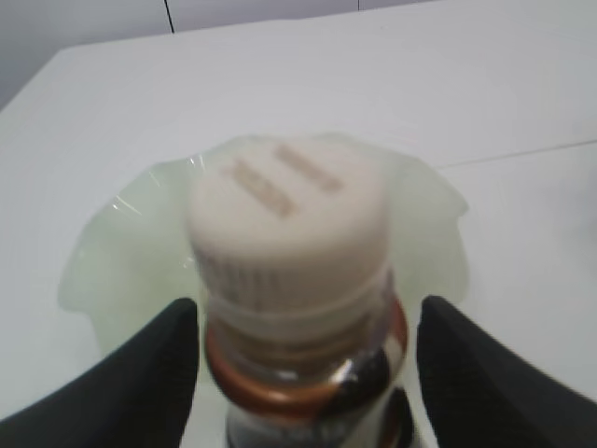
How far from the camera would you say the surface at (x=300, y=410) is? 8.9 cm
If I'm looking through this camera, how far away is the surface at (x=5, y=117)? 61.5 cm
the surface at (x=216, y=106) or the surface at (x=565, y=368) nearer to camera The surface at (x=565, y=368)
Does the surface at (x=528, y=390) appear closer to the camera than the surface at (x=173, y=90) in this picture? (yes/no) Yes
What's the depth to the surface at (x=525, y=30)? 70.1 cm
